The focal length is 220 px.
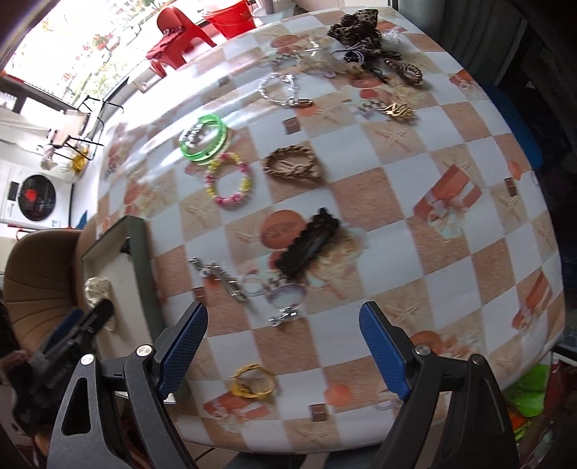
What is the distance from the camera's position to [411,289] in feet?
0.647

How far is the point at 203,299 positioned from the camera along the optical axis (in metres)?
0.261

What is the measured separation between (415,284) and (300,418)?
0.667ft

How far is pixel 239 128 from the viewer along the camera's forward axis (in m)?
0.274

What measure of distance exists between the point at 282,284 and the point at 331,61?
0.311m

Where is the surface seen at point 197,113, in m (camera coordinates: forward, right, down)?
(0.302, -0.142, -0.222)

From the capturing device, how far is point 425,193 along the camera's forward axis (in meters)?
0.201

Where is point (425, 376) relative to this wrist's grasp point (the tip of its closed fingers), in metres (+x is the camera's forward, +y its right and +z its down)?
(-0.075, 0.047, 0.008)

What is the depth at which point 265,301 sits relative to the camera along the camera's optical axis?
0.239 meters

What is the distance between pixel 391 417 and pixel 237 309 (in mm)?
228

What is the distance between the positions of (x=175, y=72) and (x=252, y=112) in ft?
0.927

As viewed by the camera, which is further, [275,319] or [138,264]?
[138,264]

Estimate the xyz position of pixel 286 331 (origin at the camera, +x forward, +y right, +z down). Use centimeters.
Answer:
(22.9, 0.4, 9.2)

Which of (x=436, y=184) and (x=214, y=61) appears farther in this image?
(x=214, y=61)

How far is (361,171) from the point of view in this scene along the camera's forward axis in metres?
0.224

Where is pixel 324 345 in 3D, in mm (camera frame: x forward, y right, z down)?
(216, 44, 105)

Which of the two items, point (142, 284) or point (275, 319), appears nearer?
point (275, 319)

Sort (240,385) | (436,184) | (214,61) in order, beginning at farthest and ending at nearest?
(214,61), (240,385), (436,184)

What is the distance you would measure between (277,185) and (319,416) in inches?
10.96

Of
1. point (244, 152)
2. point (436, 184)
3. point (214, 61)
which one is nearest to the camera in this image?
point (436, 184)

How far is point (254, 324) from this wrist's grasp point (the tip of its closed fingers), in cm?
12.6

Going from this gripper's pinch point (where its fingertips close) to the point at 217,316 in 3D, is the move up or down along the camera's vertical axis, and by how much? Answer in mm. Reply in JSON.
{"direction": "down", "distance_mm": 49}

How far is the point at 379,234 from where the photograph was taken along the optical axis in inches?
8.38

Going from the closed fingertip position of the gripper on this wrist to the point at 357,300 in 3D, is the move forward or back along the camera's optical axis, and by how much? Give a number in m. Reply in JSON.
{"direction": "forward", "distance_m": 0.083}

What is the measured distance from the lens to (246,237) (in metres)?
0.253

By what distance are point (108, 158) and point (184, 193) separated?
31.7cm

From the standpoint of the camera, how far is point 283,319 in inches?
9.09
